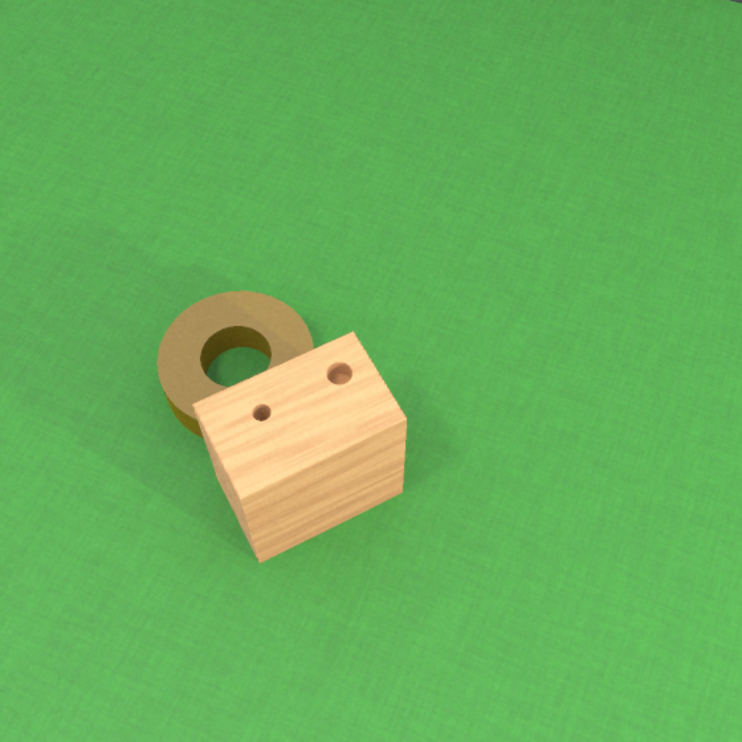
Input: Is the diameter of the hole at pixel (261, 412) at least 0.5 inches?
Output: no
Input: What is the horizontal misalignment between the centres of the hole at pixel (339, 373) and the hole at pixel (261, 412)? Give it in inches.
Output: 1.3
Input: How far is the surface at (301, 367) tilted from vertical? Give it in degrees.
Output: 90
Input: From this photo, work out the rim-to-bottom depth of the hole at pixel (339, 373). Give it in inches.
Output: 0.4
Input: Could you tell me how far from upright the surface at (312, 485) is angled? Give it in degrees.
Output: 0
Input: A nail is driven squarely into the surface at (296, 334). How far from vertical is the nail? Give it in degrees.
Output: 0
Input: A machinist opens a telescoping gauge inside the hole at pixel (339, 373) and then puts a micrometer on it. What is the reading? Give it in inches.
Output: 0.4
